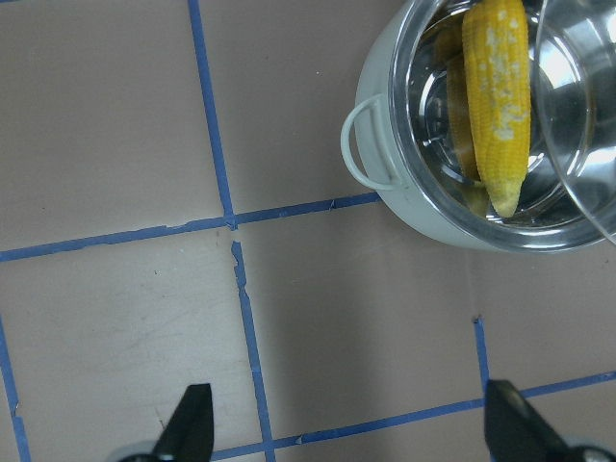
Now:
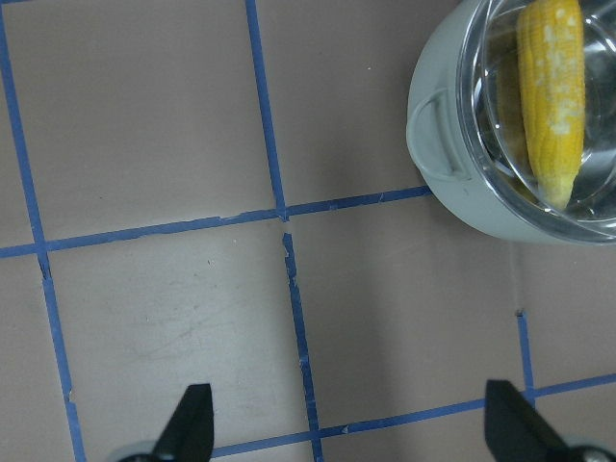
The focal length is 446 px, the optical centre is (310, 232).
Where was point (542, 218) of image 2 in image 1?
[480, 225]
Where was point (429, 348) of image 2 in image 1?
[384, 357]
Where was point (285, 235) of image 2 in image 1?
[234, 243]
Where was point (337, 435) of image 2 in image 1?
[291, 446]
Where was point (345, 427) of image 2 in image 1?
[298, 438]
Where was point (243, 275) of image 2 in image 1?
[191, 285]
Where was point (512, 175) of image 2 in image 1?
[462, 181]
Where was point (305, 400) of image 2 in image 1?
[258, 411]
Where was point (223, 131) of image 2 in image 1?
[168, 138]
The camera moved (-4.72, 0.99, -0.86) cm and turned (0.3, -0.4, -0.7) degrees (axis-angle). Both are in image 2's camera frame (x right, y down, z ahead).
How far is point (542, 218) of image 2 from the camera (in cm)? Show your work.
Same point in image 1: (480, 225)
Lens distortion: small
With the camera's turn undone = (480, 225) rotated by (-0.3, 0.4, 0.7) degrees = (484, 229)
Parallax in x = 484 - 542 = -58 px
Pixels from centre = 484 - 310 = 174 px
Depth = (focal length * move right - pixels from centre * move ahead) / parallax = (446 * (-4.72) - 174 * (-0.86)) / (-58) = (-2105.12 - (-149.64)) / (-58) = -1955.48 / (-58) = 33.7 cm
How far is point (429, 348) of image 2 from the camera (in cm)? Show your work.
Same point in image 1: (384, 357)
Lens distortion: small
With the camera's turn undone = (384, 357) rotated by (-0.3, 0.4, 0.7) degrees = (386, 361)
Parallax in x = 386 - 429 = -43 px
Pixels from centre = 386 - 310 = 76 px
Depth = (focal length * move right - pixels from centre * move ahead) / parallax = (446 * (-4.72) - 76 * (-0.86)) / (-43) = (-2105.12 - (-65.36)) / (-43) = -2039.76 / (-43) = 47.4 cm
